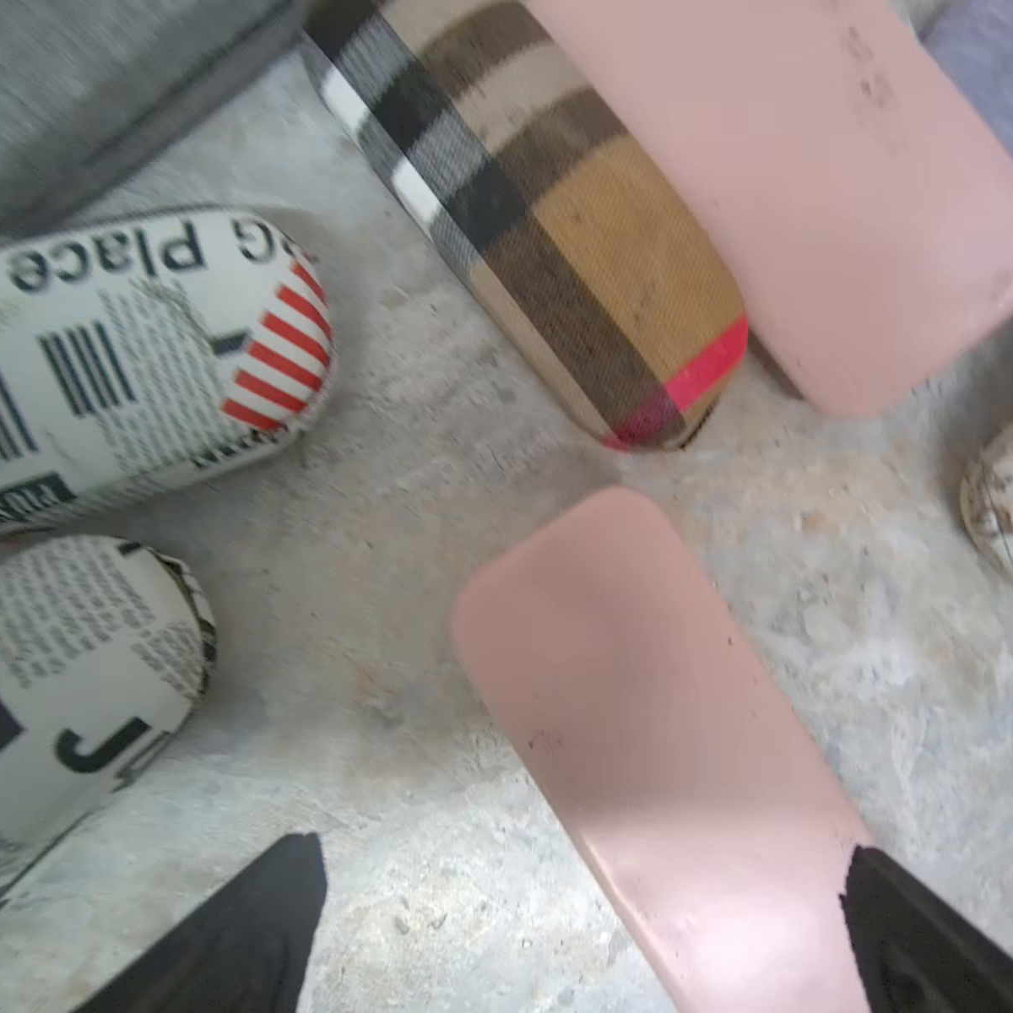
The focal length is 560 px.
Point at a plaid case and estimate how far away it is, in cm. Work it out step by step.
Location: (514, 166)
Edges: (451, 265), (625, 128)
Apparent size = √((625 - 451)² + (265 - 128)²) = 221 px
Real size ≈ 5.8 cm
Depth = focal length · real size / apparent size = 560 · 5.8 / 221 = 14.7 cm
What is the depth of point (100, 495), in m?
0.145
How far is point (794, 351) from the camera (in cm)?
16.9
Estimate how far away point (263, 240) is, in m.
0.144
